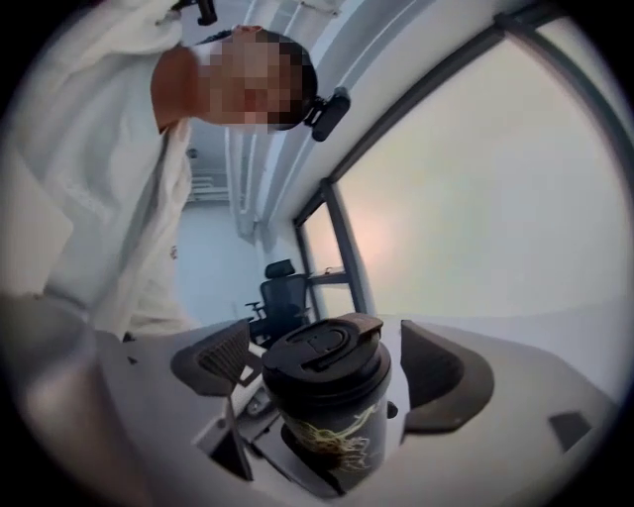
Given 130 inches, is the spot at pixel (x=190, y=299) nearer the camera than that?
yes
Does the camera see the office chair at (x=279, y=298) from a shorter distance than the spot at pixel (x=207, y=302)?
yes
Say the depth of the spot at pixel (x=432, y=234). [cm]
Its depth is about 69.2 centimeters.
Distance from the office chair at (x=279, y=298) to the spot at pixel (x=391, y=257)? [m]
It's about 1.110 meters.
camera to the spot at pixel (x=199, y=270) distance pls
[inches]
Around 91.0 inches.
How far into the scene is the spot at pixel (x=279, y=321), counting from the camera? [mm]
About 1398 millimeters from the camera.
